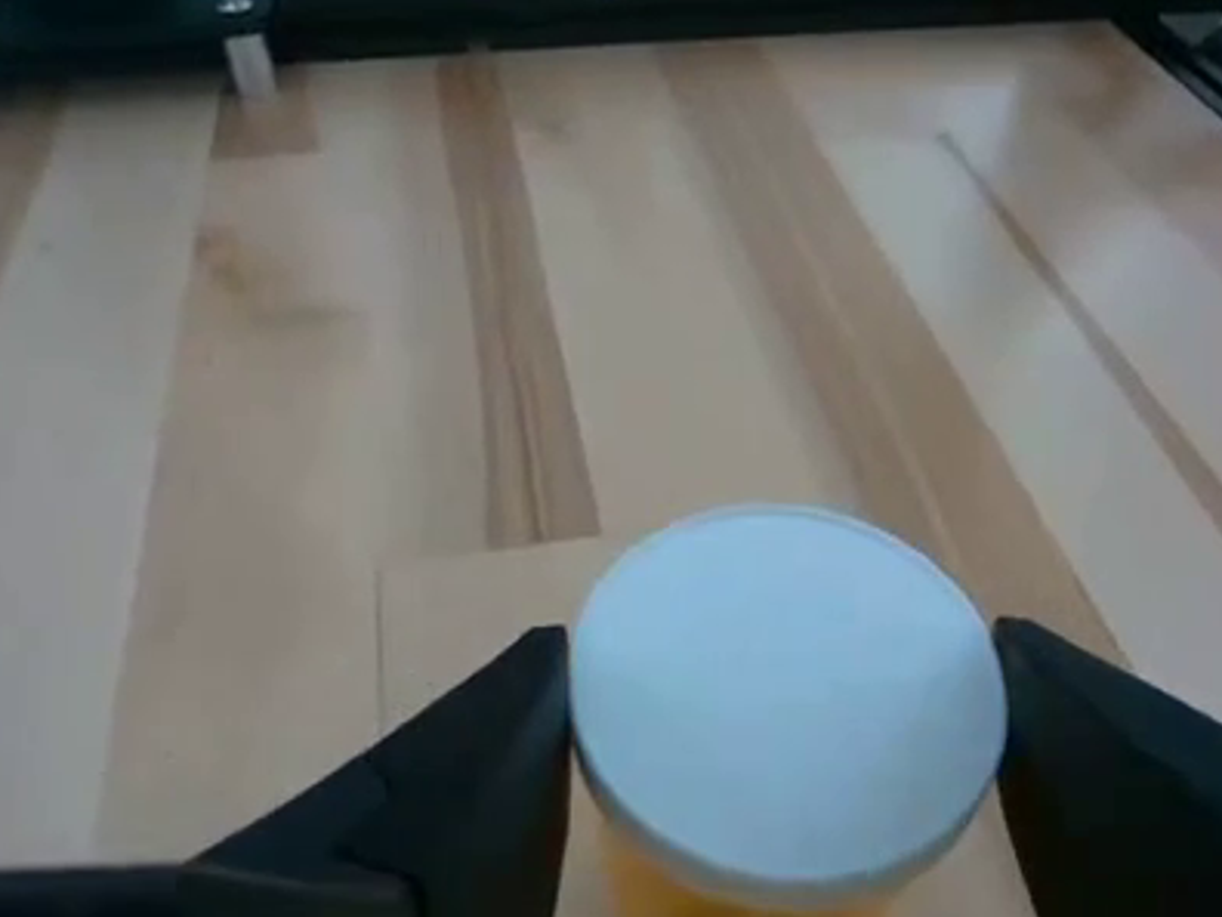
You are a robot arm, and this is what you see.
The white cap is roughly four centimetres across.
